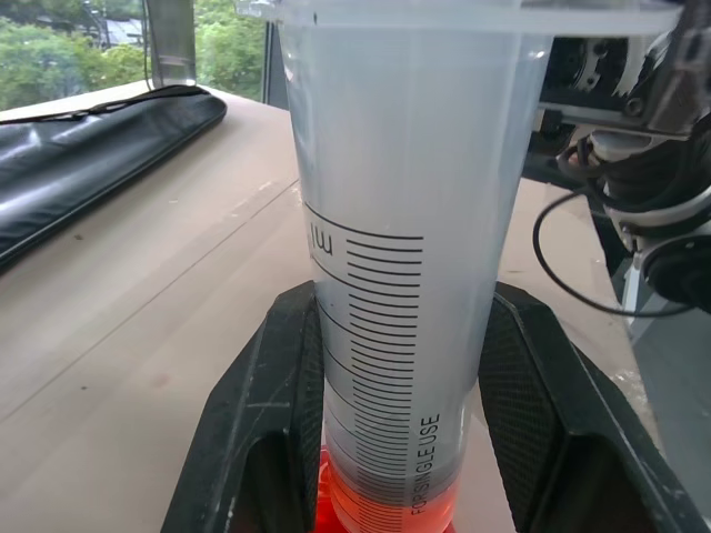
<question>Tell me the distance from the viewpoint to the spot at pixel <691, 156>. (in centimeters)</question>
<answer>The camera is 22.6cm from the spot at pixel <691, 156>.</answer>
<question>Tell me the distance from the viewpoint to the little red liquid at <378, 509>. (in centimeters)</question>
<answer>The camera is 9.7cm from the little red liquid at <378, 509>.</answer>
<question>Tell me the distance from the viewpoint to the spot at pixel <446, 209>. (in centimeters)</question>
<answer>The camera is 6.0cm from the spot at pixel <446, 209>.</answer>
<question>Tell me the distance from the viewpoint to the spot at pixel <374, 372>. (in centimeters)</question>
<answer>The camera is 7.7cm from the spot at pixel <374, 372>.</answer>
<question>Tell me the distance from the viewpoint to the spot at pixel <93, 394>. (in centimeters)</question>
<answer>The camera is 20.5cm from the spot at pixel <93, 394>.</answer>
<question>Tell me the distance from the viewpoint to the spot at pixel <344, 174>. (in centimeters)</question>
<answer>The camera is 6.1cm from the spot at pixel <344, 174>.</answer>
